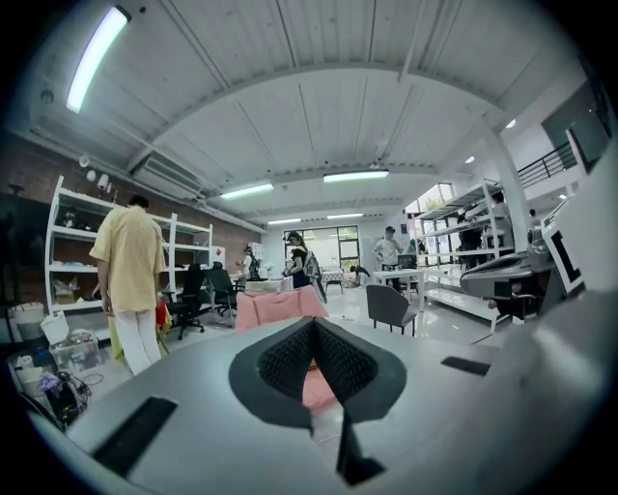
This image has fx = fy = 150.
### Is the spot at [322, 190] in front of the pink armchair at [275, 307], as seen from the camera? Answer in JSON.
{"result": false}

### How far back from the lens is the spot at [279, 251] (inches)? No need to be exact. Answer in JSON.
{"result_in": 208}

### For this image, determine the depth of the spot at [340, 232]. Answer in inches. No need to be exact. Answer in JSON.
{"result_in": 206}

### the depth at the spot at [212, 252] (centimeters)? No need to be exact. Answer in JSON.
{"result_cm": 298}

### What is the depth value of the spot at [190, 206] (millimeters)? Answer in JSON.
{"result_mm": 2761}

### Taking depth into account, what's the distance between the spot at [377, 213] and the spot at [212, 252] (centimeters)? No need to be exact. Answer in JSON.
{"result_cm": 534}

